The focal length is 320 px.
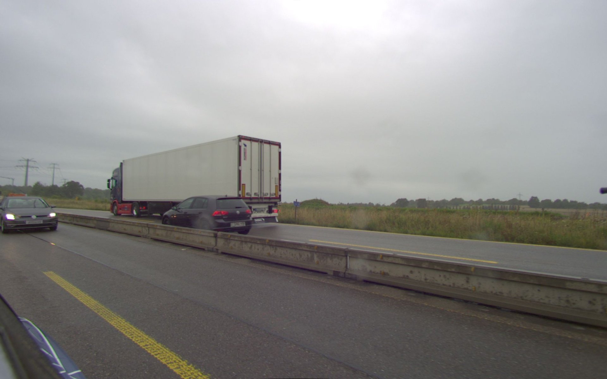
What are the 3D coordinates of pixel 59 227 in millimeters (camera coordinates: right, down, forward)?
(-11664, 1859, 15395)

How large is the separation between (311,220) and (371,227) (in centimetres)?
438

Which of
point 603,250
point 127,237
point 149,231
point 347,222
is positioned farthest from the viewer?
point 347,222

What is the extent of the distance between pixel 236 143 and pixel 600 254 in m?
12.4

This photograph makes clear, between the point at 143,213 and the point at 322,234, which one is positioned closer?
the point at 322,234

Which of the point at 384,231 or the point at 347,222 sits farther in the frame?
the point at 347,222

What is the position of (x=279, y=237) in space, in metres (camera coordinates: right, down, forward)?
(-0.60, 1.51, 9.87)

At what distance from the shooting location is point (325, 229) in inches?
548

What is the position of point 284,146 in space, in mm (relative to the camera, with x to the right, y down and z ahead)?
(-645, -1799, 13764)

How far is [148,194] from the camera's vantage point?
1983 cm

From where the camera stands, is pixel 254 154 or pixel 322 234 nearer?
pixel 322 234

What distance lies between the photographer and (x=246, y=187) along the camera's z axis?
13409 millimetres

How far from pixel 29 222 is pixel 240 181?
903 cm

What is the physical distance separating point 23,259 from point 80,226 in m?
9.03

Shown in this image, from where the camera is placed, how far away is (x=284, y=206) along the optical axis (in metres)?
13.0

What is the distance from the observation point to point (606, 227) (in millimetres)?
10595

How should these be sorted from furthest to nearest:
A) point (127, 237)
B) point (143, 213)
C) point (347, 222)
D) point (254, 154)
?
point (143, 213), point (347, 222), point (254, 154), point (127, 237)

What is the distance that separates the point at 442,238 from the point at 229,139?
953 centimetres

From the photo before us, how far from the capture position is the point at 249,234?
8.91 m

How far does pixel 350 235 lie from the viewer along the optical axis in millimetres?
11721

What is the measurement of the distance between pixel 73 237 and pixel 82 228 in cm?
440

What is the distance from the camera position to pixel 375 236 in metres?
11.1

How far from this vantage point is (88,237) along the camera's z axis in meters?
11.4
